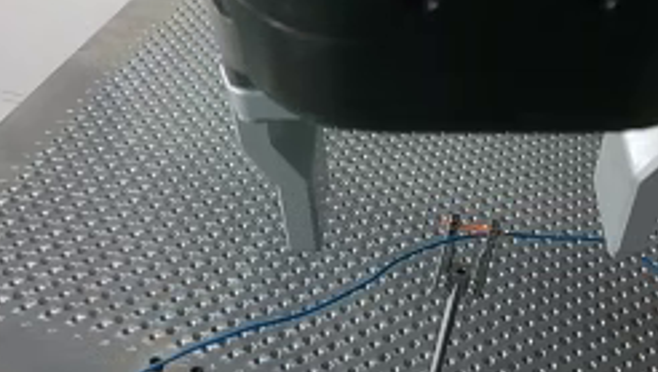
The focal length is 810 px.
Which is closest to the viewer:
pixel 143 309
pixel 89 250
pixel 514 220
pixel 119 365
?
pixel 119 365

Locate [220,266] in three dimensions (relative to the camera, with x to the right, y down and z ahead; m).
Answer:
(-0.089, 0.067, 0.684)

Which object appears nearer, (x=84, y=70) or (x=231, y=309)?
(x=231, y=309)

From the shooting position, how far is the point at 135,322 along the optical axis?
629 mm

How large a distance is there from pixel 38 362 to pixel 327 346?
20.4cm

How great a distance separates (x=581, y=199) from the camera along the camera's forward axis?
0.80 metres

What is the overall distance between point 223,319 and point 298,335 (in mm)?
60

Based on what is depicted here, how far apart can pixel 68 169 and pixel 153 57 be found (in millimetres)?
216

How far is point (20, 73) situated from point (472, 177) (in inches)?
58.80

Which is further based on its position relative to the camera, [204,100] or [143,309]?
[204,100]

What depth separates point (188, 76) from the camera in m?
0.91

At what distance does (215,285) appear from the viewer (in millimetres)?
665

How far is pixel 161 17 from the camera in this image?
3.329ft

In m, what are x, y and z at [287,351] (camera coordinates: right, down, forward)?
(-0.031, 0.125, 0.617)

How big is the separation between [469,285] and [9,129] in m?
0.49

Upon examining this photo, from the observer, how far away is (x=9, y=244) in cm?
68.4

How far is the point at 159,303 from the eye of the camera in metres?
0.65

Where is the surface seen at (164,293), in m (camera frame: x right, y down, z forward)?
(-0.129, 0.085, 0.656)

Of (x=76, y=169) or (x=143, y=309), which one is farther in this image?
(x=76, y=169)

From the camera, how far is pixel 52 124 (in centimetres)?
82.1

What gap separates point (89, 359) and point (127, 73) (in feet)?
1.29

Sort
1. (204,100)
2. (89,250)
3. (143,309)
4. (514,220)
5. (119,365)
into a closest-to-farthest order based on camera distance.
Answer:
(119,365) → (143,309) → (89,250) → (514,220) → (204,100)

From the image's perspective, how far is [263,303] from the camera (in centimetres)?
65.3
